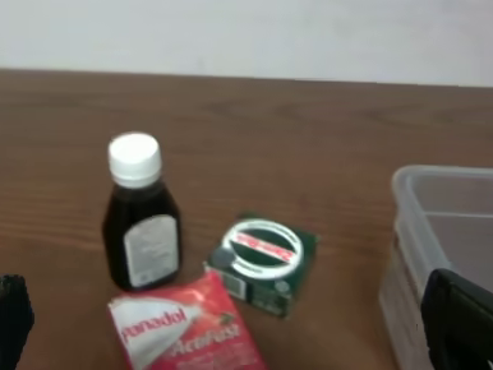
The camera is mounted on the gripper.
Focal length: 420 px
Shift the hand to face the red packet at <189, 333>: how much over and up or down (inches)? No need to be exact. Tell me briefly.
Shift it 1 inch to the left and 5 inches down.

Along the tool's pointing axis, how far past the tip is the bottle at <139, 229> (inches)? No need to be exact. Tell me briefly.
It's 5 inches.

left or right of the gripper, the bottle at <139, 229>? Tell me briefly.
Looks like left.

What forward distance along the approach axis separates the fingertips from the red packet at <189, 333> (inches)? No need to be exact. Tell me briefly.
3 inches in the pointing direction.

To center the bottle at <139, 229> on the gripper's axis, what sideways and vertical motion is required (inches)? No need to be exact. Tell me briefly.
Go 2 inches left and 3 inches down.

